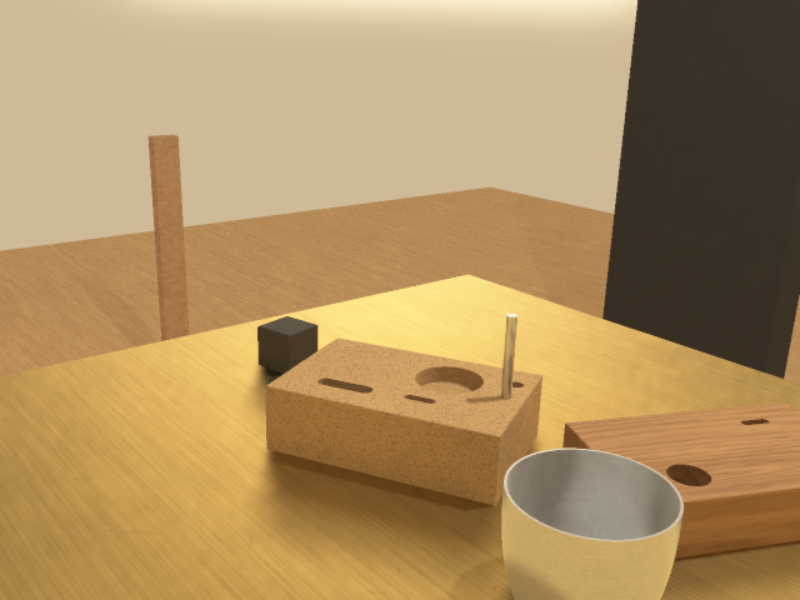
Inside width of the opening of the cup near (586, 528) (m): 0.071
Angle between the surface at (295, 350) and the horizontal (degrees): 90
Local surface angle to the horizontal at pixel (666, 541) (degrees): 89
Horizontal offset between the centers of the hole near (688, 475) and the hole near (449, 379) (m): 0.144
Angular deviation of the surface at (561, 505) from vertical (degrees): 7
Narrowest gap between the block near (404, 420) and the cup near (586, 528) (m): 0.040
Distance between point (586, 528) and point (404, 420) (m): 0.108
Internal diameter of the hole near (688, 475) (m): 0.021
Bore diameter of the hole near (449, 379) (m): 0.040
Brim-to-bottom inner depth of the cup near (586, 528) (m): 0.049
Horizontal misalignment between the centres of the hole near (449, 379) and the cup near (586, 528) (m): 0.151
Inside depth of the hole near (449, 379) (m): 0.010
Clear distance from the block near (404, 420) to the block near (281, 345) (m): 0.044
